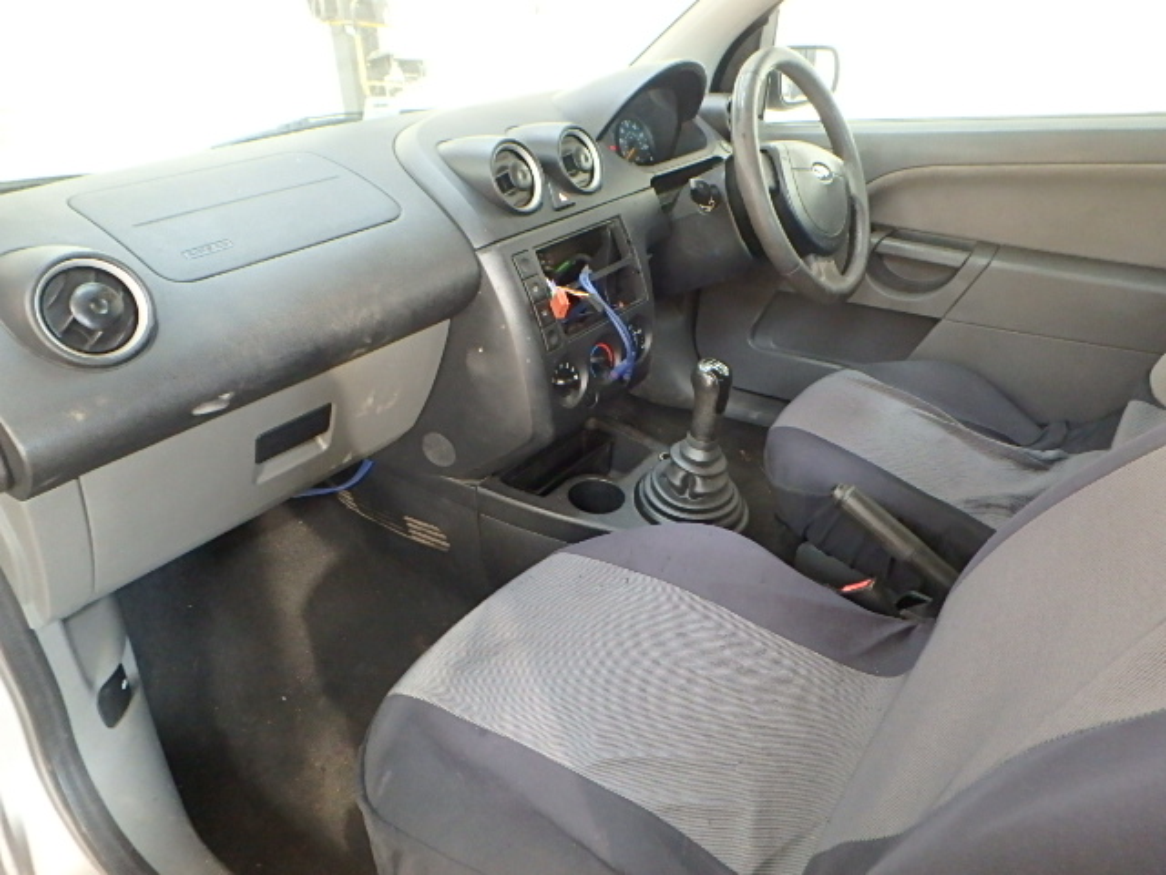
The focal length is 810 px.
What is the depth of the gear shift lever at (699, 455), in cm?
104.5
